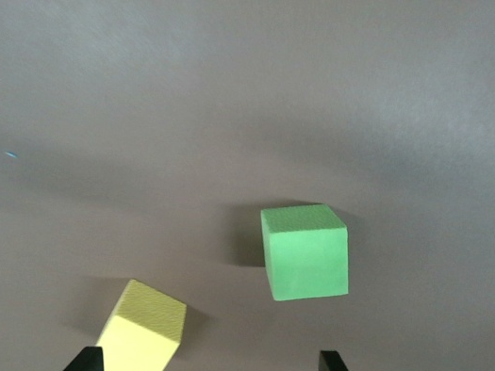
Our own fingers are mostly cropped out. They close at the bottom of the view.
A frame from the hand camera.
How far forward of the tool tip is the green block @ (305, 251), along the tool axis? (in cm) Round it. 12 cm
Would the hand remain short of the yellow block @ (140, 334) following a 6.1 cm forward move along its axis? yep
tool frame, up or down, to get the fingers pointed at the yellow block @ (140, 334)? down
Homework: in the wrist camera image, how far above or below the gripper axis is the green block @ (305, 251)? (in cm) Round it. up: 4 cm
